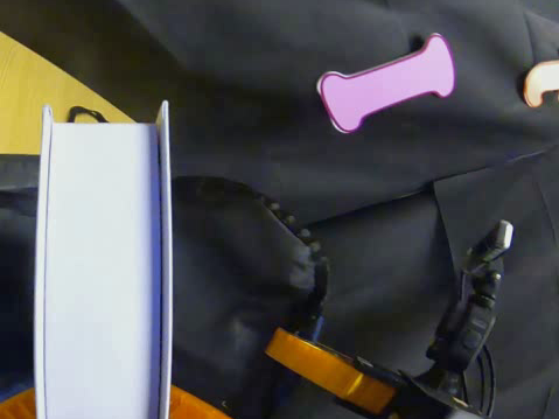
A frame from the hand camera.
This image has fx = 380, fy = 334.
What's the camera's distance to the point at 363,318? No need to be exact. Spell it out.
=> Seven hundred ninety-seven millimetres.
Could you check if the point at 56,170 is closer to the camera than 200 millimetres? Reply YES or NO.
=> YES.
Report the point-to-point distance between the white-edged book at 100,299 and the point at 361,85. No need to be exact. Spell it out.
=> Five hundred ninety-seven millimetres.
Tell me: the point at 102,57 or the white-edged book at 100,299, which is nearer the camera?
=> The white-edged book at 100,299.
The point at 67,183 or the point at 361,85, farther from camera?
=> The point at 361,85.
If I drew a straight line from the point at 56,170 to the point at 67,183, how long would it be? No need to be exact. Spell it out.
=> Six millimetres.
